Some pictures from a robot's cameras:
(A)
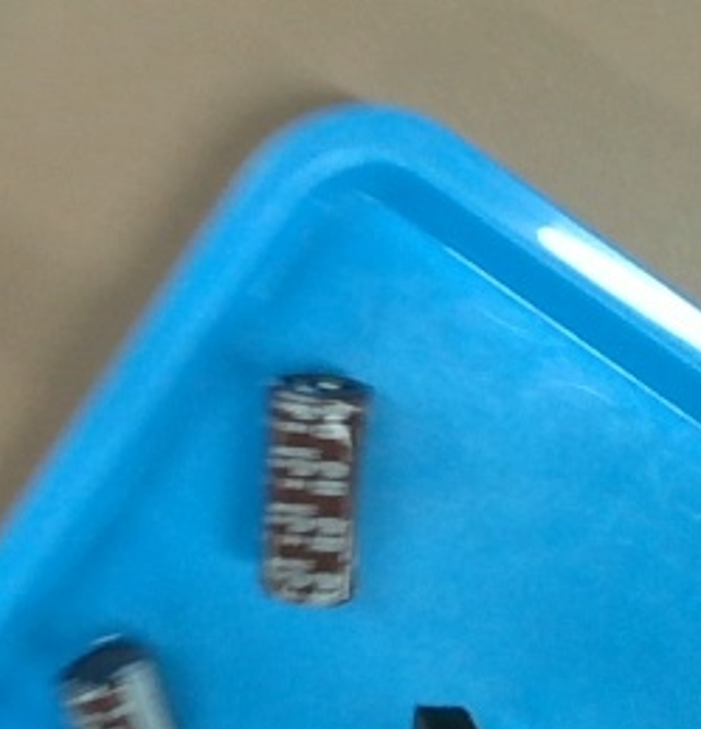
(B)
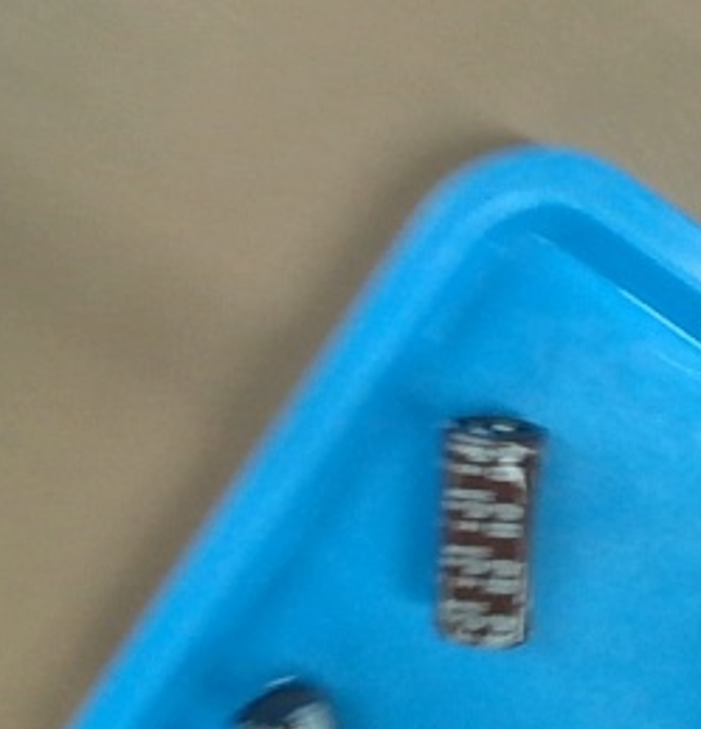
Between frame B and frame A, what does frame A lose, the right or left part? left
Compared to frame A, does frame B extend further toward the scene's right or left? left
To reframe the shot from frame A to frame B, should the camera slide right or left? left
